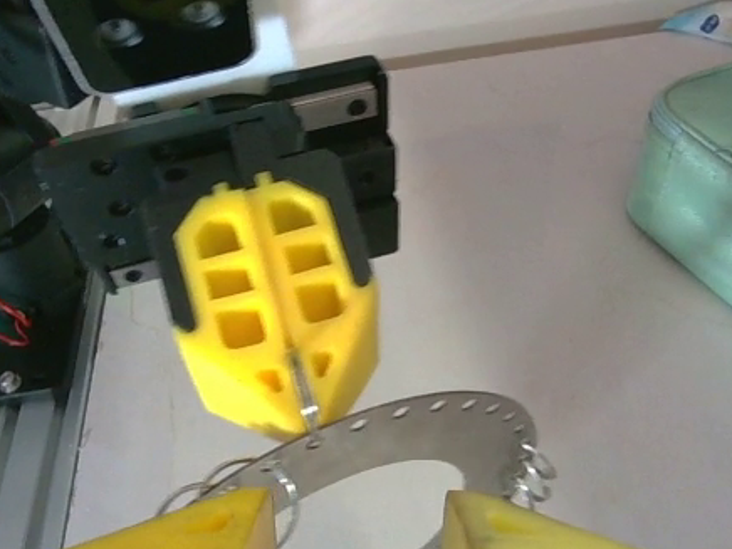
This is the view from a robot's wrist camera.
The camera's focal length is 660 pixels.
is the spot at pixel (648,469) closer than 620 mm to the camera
yes
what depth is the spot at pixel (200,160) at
~18.0 cm
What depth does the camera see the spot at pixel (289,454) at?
~13.9 cm
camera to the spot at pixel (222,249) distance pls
~16.6 cm
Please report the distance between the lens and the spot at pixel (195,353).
~14.8 cm
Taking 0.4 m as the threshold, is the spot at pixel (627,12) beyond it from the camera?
yes
